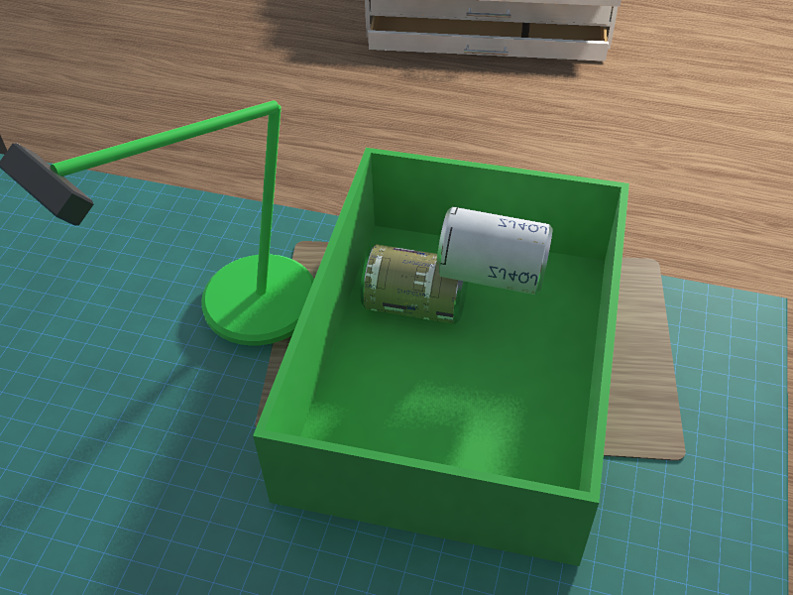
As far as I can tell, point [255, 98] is 108 inches from the camera.
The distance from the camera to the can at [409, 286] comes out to 39 inches.
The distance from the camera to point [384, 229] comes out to 44 inches.
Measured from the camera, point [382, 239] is 44 inches away.
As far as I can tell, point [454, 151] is 101 inches from the camera.
